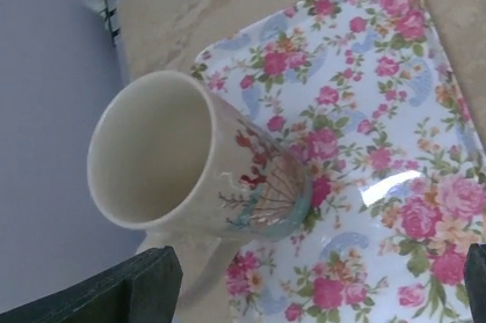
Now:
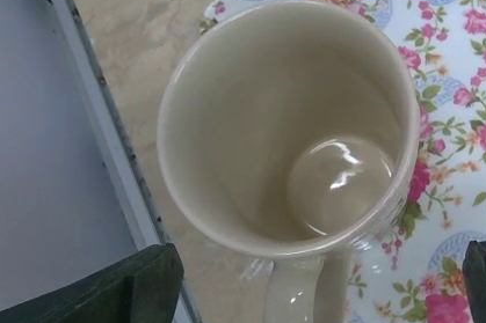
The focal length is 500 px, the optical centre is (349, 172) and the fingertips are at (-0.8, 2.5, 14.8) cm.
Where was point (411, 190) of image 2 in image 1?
[314, 197]
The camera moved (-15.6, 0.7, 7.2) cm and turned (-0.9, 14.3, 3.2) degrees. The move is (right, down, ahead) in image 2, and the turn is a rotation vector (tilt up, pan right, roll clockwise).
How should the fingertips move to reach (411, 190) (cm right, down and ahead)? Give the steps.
In image 1: (314, 197)
Lens distortion: small
With the camera's turn undone = (314, 197) rotated by (0.9, -14.3, -3.2) degrees = (185, 196)
Parallax in x = 185 - 411 = -226 px
Pixels from centre = 185 - 349 = -164 px
Depth = (focal length × move right - pixels from centre × move ahead) / parallax = (500 × (-15.6) - (-164) × 7.2) / (-226) = (-7800 - (-1180.8)) / (-226) = -6619.2 / (-226) = 29.3 cm
Right of the camera = (x - centre x) × depth / focal length = (411 - 349) × 29.3 / 500 = 3.6 cm
Down from the camera = (y - centre y) × depth / focal length = (190 - 172) × 29.3 / 500 = 1.1 cm
From the fingertips = (right, down, depth) - fingertips = (3.6, 1.1, 29.3) - (-0.8, 2.5, 14.8) = (4.4, -1.4, 14.5) cm
Would closing now pinch that exact spot? no
